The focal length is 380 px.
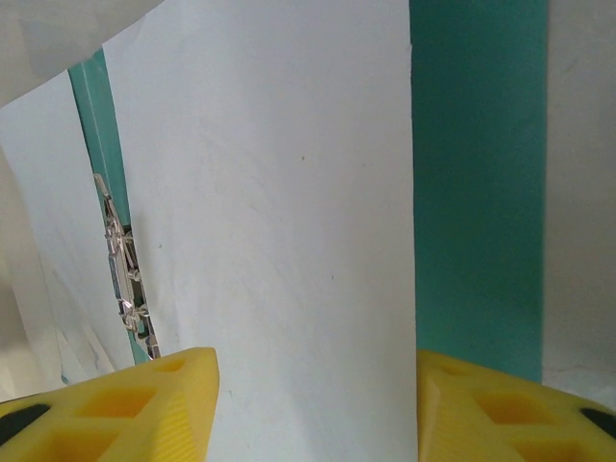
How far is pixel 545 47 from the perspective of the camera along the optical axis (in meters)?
0.09

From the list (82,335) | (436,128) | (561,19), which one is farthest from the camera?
(82,335)

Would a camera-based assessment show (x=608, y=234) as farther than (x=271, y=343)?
No

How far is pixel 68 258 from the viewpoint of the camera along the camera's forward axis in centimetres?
34.9

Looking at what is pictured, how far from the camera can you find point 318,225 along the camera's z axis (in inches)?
5.54

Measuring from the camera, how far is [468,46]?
0.315 feet

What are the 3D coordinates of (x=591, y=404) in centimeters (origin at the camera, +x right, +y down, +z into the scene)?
(4.9, 3.0, 6.5)

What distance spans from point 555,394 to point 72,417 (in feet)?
0.27

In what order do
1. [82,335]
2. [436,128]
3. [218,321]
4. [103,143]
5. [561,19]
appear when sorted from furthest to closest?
[82,335] > [103,143] > [218,321] > [436,128] > [561,19]

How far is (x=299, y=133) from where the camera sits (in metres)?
0.14

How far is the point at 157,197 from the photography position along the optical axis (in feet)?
0.70

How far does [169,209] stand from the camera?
0.21m

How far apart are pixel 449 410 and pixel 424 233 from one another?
0.191 ft

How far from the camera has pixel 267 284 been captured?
0.17m

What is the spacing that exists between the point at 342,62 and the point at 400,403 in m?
0.12

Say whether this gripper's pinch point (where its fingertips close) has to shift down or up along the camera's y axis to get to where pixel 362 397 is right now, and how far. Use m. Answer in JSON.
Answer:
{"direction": "down", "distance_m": 0.030}

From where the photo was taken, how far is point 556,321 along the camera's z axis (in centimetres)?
9.6

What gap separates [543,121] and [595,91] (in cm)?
1.1

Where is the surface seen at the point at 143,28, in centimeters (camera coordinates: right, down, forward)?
(-8.1, -10.1, 18.7)

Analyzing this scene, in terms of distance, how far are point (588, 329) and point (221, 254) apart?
145mm

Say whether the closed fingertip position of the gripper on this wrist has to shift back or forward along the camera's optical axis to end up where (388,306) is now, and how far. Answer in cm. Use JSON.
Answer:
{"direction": "forward", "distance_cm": 3.4}

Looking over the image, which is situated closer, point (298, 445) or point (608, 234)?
point (608, 234)

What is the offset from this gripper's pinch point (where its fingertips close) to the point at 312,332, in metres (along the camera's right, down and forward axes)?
(0.001, 0.008, 0.061)

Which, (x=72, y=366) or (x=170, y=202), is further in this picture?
(x=72, y=366)

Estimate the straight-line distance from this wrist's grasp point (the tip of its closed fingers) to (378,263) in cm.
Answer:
4.6

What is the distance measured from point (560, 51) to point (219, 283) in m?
0.16

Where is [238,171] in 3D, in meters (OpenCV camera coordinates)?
(-0.029, -0.026, 0.163)
